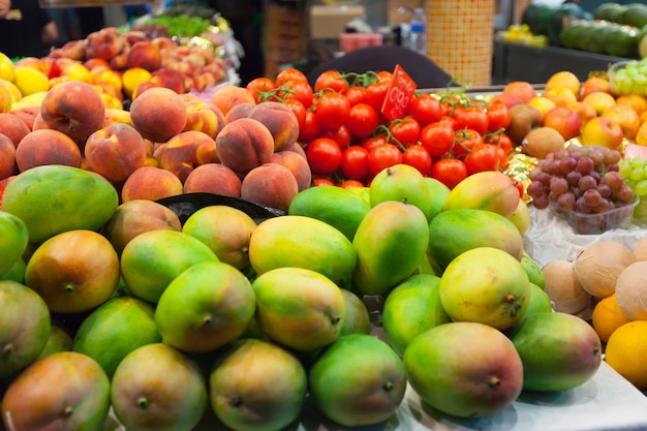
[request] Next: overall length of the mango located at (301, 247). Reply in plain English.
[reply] The object referred to as the mango located at (301, 247) is roughly 0.115 metres long.
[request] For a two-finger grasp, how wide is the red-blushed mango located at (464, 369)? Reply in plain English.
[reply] The real width of the red-blushed mango located at (464, 369) is roughly 0.091 metres.
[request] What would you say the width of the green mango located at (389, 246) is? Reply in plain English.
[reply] A grasp on the green mango located at (389, 246) requires a jaw opening of about 0.075 metres.
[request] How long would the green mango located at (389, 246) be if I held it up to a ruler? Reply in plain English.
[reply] End to end, the green mango located at (389, 246) spans about 0.108 metres.
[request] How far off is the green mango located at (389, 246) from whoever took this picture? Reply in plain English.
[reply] Looking through the camera, the green mango located at (389, 246) is about 0.978 metres away.
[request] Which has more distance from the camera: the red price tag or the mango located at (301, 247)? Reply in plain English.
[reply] As for the mango located at (301, 247) and the red price tag, the farther away is the red price tag.
